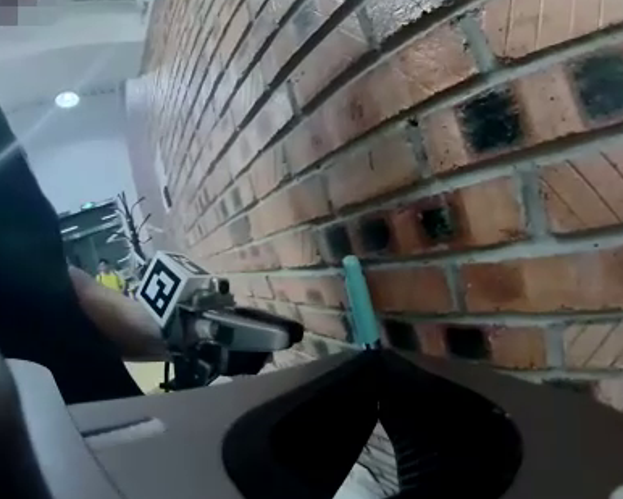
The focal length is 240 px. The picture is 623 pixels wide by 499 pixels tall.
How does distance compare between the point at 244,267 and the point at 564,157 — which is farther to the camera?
the point at 244,267

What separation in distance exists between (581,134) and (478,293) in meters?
0.141

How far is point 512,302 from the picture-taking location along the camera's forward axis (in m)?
0.146

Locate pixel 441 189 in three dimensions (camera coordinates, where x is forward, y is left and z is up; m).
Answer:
(0.166, -0.098, 0.046)

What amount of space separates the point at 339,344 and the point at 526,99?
0.373 m

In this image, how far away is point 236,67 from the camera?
344mm

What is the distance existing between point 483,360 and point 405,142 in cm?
21.3

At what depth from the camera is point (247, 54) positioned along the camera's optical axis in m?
0.310

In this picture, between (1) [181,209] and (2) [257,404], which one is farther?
(1) [181,209]

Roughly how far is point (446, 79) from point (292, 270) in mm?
326

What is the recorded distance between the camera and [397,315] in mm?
250

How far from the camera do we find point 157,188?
1.460 metres

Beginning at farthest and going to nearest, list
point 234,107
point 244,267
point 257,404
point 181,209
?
point 181,209 → point 244,267 → point 234,107 → point 257,404

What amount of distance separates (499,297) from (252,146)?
380 millimetres

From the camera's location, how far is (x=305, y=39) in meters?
0.218

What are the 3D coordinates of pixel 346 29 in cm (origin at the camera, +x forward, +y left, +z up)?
(17.8, -2.0, 20.3)

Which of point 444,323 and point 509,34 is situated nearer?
point 509,34

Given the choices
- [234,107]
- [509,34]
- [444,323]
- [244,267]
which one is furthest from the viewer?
[244,267]

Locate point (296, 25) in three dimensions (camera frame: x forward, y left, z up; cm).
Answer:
(22.1, 3.3, 25.1)

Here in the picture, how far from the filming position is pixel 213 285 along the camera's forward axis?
1.061 feet

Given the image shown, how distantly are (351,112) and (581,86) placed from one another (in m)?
0.185

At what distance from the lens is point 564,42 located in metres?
0.063

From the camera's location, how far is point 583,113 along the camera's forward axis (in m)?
0.071
